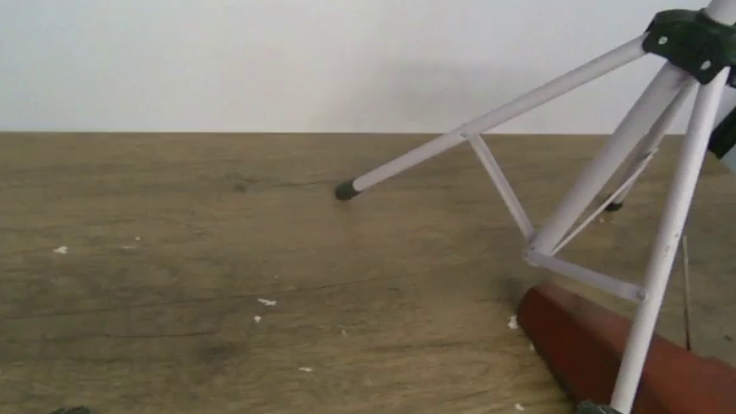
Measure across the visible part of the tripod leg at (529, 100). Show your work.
Physical span ≈ 29.7 cm
Edge pixels: (337, 195), (641, 46)
Apparent span = √((641 - 337)² + (195 - 46)²) = 339 px
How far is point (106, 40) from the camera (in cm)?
47.6
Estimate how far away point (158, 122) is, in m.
0.56
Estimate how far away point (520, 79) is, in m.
0.63
